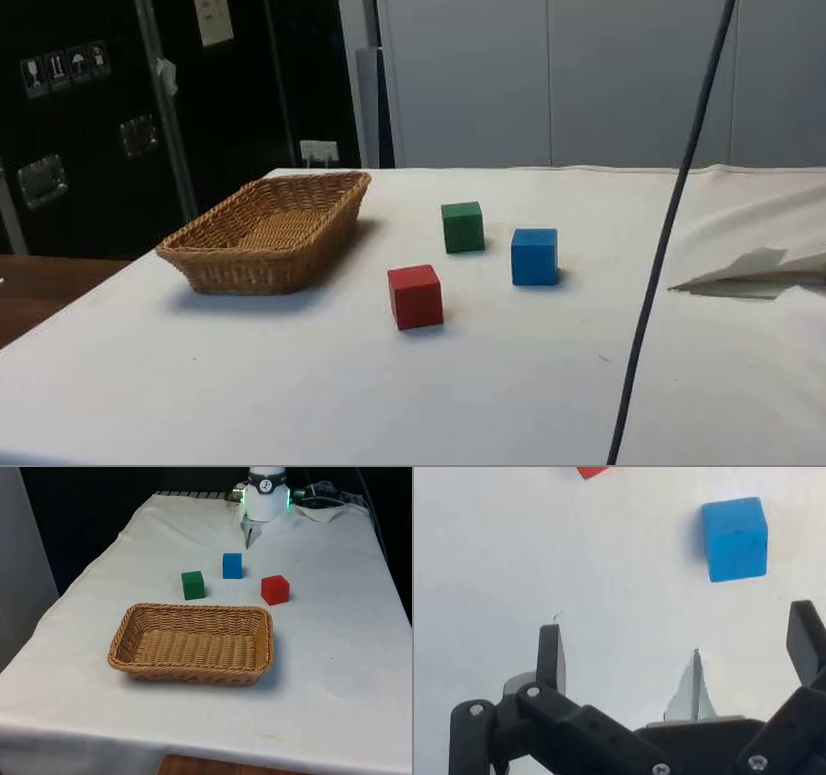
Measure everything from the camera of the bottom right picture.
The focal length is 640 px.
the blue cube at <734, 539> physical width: 0.05m.
